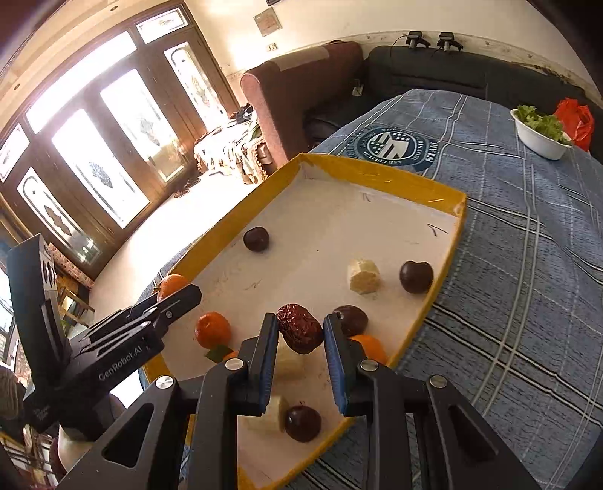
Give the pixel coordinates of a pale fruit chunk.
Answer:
[270, 415]

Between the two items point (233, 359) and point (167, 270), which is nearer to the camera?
point (233, 359)

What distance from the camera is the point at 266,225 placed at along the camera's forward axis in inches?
11.19

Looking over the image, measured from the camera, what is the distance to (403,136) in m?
0.319

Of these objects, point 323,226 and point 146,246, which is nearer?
point 323,226

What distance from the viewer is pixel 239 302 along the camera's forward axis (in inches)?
9.11

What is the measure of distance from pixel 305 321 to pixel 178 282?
13.0 cm

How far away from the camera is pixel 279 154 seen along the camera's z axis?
136.5 cm

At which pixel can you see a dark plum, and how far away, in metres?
(351, 319), 0.164 metres

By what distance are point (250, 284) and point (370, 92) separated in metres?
1.588

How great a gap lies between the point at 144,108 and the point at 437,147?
3079 mm

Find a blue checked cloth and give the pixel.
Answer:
(509, 226)

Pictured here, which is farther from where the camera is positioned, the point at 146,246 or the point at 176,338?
the point at 146,246

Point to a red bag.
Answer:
(575, 117)

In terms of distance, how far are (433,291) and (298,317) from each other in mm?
99

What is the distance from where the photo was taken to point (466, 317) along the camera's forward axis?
0.153 metres

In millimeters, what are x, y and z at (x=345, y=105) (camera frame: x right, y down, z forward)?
(284, -921, 1137)

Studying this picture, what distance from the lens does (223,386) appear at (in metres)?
0.065

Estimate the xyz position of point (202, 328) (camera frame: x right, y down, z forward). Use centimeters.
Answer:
(-8.6, 6.2, 18.9)

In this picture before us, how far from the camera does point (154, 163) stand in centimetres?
234.6

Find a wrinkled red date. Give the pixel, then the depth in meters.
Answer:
[300, 334], 0.114 meters

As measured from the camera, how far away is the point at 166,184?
256.2 cm
